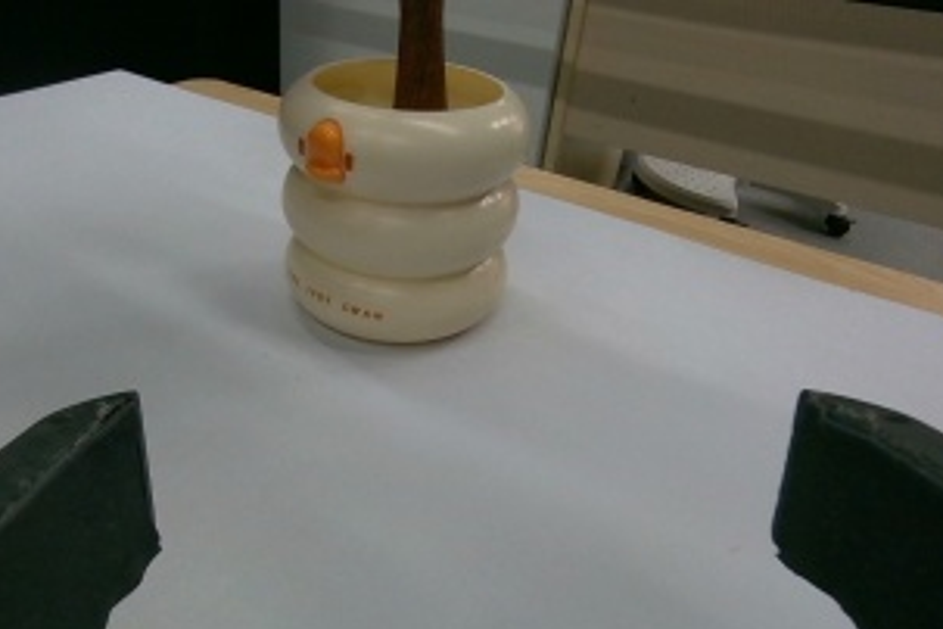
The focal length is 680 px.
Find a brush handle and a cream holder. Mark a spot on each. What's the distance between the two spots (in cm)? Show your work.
Brush handle: pixel (421, 54), depth ~ 27.4 cm
Cream holder: pixel (396, 194), depth ~ 25.1 cm
Offset in the image plane ~ 6.4 cm
Depth offset = 27.4 - 25.1 = 2.3 cm
Total distance = sqrt(offset in the image plane**2 + depth offset**2) = sqrt(6.4**2 + 2.3**2) = 6.8 cm
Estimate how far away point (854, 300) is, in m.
0.355
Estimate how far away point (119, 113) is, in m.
0.521
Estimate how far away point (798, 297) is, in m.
0.354
